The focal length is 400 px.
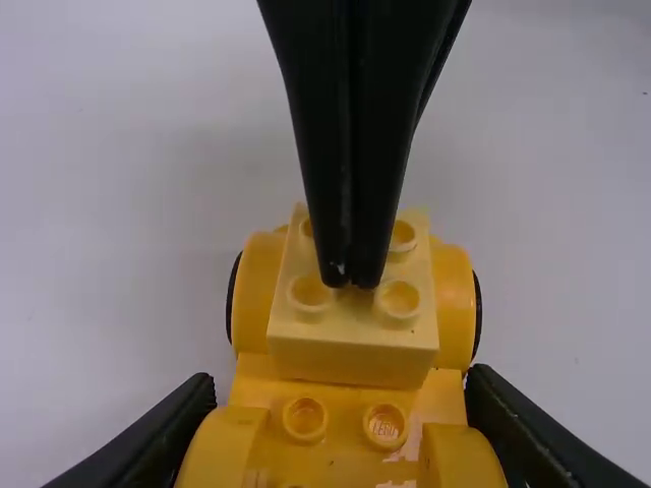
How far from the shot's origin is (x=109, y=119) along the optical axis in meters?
0.18

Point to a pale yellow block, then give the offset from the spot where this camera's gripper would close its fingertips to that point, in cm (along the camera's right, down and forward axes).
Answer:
[351,341], offset (0.3, -1.7, -1.9)

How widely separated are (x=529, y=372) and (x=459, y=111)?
12.9 centimetres

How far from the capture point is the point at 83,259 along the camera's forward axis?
13.2 cm

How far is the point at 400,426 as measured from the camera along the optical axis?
80 millimetres

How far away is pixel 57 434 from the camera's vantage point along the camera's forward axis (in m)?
0.10

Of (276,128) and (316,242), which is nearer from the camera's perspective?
(316,242)

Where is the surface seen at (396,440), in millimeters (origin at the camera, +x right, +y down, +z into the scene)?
(12, 38, 78)

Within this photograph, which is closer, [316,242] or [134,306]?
[316,242]

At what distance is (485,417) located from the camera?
0.07 metres

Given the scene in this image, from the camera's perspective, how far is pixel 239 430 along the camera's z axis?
73 mm

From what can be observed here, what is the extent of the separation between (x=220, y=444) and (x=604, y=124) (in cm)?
21.2

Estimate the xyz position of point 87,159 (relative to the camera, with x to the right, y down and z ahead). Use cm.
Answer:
(-10.2, -3.7, 16.3)

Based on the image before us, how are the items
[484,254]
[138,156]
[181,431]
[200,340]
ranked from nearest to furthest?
[181,431] → [200,340] → [484,254] → [138,156]

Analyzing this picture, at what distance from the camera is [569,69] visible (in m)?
0.22

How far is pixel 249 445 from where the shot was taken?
7.0 cm

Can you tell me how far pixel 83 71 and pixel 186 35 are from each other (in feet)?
0.20
